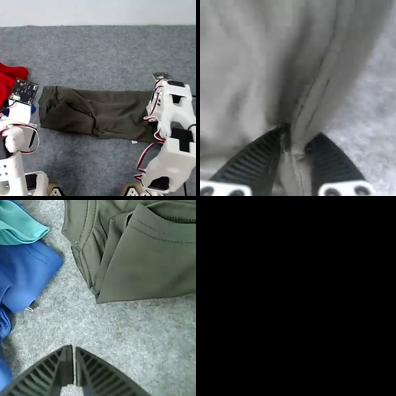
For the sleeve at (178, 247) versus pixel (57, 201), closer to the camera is the sleeve at (178, 247).
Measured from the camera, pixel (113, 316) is 9.6 inches away.
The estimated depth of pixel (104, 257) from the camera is 9.0 inches.
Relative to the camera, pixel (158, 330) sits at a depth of 9.3 inches.
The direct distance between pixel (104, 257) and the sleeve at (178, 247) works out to 2.5 inches.
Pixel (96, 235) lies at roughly 9.0 inches from the camera.
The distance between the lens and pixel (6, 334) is 9.8 inches.
